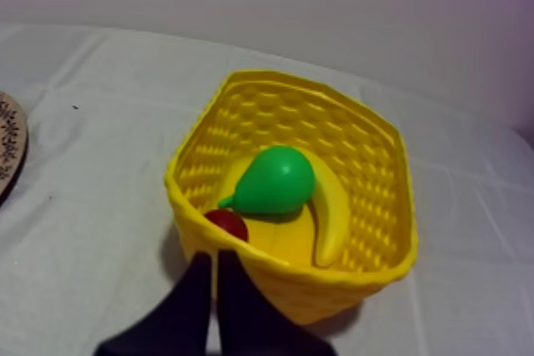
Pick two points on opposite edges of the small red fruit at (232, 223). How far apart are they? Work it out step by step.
True size ≈ 3.4 cm
Opposite edges: (212, 210), (247, 232)
Apparent size = √((247 − 212)² + (232 − 210)²) = 41 px
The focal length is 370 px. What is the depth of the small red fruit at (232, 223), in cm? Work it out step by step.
Depth = focal length × true size ÷ apparent size = 370 × 3.4 ÷ 41 = 30.7 cm
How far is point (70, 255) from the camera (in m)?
0.288
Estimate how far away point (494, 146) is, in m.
0.581
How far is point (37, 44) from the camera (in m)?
0.528
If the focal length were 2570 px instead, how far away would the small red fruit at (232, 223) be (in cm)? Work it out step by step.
Depth = focal length × true size ÷ apparent size = 2570 × 3.4 ÷ 41 = 213.1 cm
